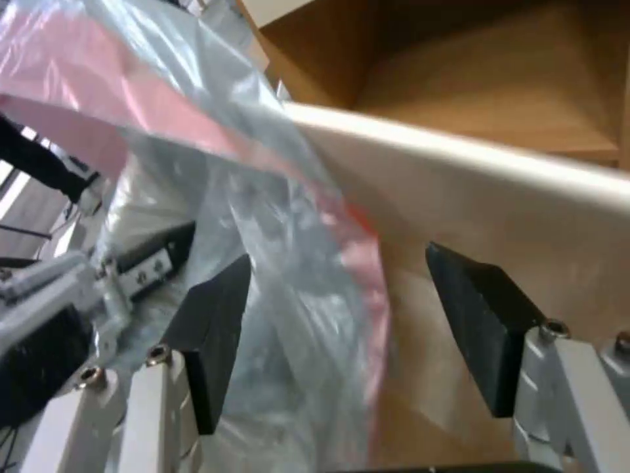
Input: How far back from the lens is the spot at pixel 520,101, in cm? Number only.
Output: 41.1
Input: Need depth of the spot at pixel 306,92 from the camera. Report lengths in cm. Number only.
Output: 51.4
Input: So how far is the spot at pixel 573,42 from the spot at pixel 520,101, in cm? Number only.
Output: 8.4
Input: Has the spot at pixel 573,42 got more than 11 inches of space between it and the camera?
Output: yes
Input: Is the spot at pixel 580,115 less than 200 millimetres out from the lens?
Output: no
